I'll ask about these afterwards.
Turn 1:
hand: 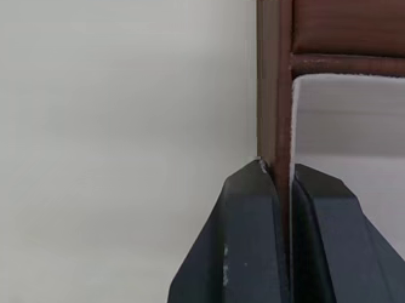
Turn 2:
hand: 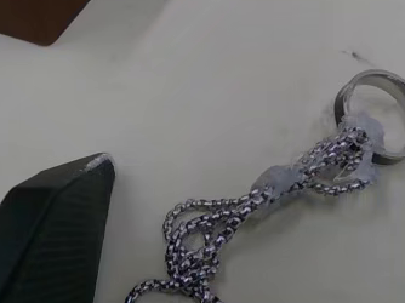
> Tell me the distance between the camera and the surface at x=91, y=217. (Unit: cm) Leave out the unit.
9.0
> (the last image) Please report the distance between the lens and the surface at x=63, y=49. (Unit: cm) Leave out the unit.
12.4
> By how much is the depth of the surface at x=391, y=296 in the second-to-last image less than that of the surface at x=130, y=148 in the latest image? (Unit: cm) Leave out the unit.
4.6
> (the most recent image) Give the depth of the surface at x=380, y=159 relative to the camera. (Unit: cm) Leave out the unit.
9.7
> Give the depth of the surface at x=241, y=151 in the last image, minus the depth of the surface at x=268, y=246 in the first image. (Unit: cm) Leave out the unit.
3.9
